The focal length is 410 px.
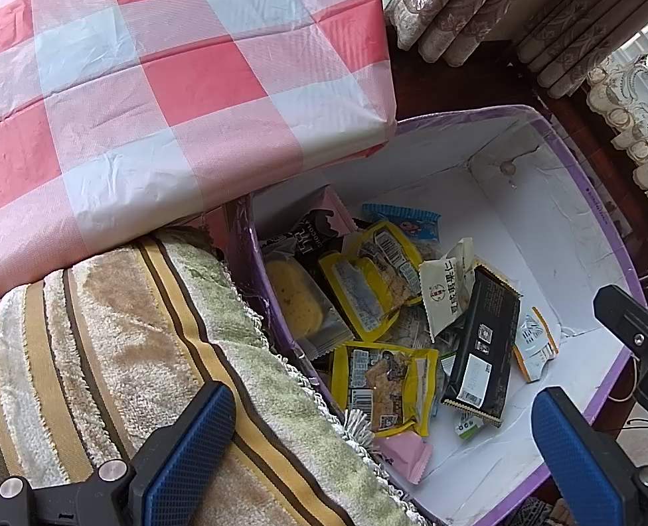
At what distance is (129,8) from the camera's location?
196 mm

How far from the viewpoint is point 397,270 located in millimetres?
315

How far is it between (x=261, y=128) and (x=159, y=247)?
7.7 cm

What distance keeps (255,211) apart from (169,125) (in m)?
0.09

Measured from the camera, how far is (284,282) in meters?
0.27

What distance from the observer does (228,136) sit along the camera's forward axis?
0.618ft

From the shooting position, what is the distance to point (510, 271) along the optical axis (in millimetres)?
405

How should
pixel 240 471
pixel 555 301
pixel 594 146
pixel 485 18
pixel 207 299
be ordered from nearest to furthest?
pixel 240 471, pixel 207 299, pixel 555 301, pixel 485 18, pixel 594 146

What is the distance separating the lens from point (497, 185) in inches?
16.23

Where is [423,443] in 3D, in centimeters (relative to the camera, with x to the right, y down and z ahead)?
(7.5, 14.1, 29.0)

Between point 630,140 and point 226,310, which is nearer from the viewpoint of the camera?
point 226,310

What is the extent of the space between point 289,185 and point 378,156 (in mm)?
77

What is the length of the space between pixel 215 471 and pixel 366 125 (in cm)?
19.0

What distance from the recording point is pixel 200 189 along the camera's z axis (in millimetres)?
177

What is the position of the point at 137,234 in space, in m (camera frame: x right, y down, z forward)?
(-0.082, -0.013, 0.166)

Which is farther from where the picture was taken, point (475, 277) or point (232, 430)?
point (475, 277)

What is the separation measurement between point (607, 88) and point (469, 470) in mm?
1640

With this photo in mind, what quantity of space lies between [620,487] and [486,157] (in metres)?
0.40

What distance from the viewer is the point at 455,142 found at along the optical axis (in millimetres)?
346

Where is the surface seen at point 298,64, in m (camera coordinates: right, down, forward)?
(-0.018, -0.115, 0.219)

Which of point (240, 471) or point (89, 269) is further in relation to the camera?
point (89, 269)

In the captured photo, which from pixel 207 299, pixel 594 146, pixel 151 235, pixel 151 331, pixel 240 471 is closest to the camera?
pixel 240 471

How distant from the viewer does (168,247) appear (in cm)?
17.1
